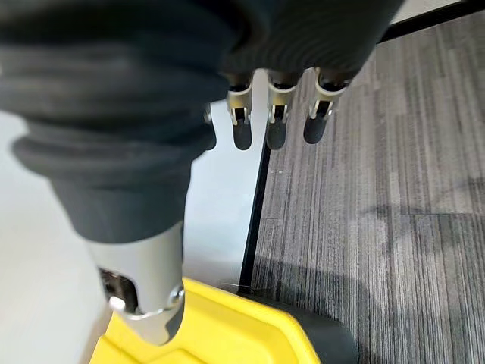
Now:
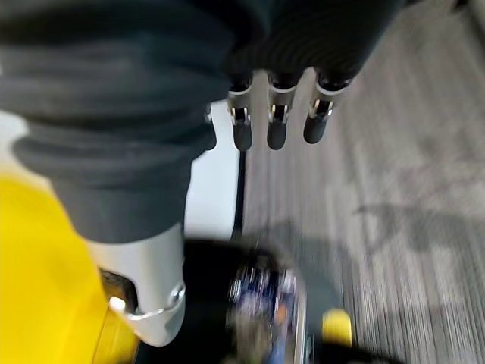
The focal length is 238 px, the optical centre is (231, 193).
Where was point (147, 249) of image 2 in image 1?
on the gripper
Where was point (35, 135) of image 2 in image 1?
on the gripper
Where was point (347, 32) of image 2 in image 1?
on the gripper
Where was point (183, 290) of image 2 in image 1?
on the gripper
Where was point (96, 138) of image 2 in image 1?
on the gripper
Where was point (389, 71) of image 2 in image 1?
[417, 104]
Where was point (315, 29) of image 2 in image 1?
on the gripper
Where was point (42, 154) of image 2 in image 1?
on the gripper
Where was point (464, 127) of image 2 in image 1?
out of view
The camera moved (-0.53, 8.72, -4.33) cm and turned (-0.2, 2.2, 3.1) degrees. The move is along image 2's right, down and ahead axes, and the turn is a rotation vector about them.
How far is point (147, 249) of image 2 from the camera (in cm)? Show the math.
In image 1: it moves with the camera, so can't triangulate
Depth ≈ 5.5 cm
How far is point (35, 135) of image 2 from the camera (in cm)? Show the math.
In image 1: it moves with the camera, so can't triangulate
Depth ≈ 4.5 cm
